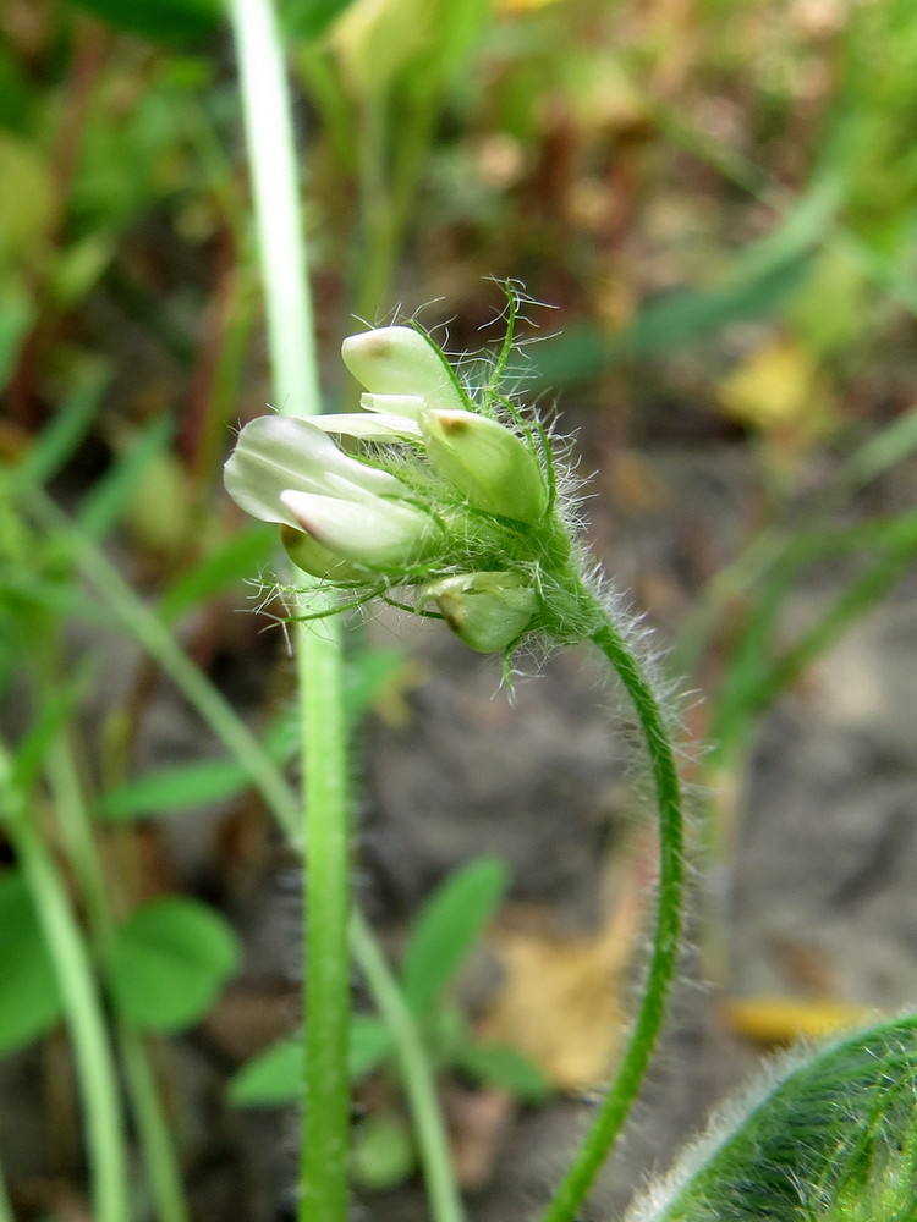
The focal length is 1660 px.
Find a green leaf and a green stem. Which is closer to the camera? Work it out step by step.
Green leaf: at (697, 306), depth: about 18.6 cm
Green stem: at (170, 659), depth: about 12.4 cm
Depths: 12.4 < 18.6
Answer: green stem
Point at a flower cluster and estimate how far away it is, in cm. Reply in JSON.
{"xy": [416, 495], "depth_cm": 7.3}
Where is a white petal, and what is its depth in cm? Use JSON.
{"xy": [291, 466], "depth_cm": 7.2}
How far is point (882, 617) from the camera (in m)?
0.191
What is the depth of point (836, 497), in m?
0.206
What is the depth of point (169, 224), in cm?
19.5
